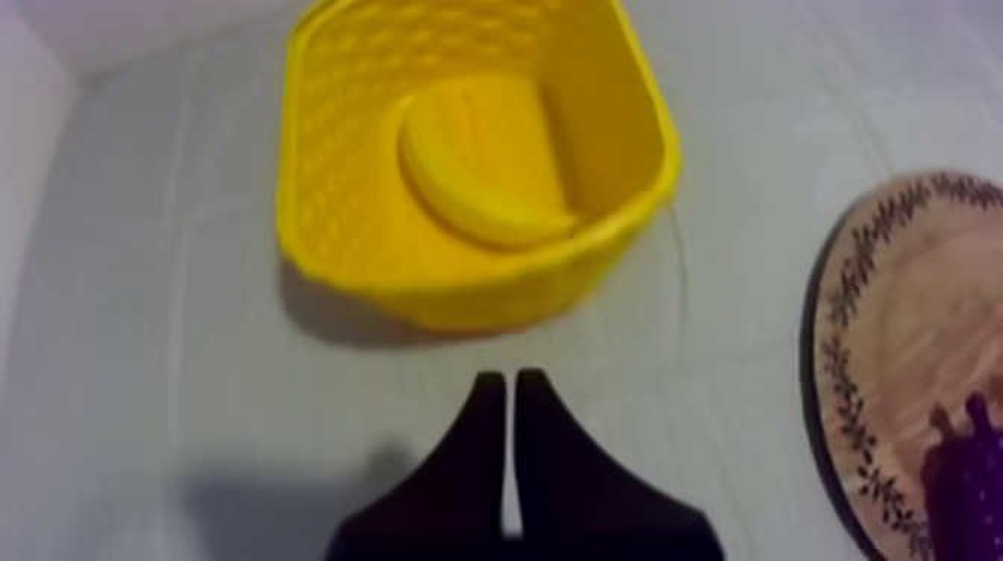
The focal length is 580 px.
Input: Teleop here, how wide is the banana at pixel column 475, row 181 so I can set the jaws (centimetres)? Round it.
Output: Approx. 10 centimetres.
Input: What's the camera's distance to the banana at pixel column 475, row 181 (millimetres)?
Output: Approx. 384 millimetres.
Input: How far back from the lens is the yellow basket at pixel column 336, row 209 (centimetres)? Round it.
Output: Approx. 33 centimetres.
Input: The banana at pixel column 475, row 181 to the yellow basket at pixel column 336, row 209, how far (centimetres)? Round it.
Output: Approx. 10 centimetres.
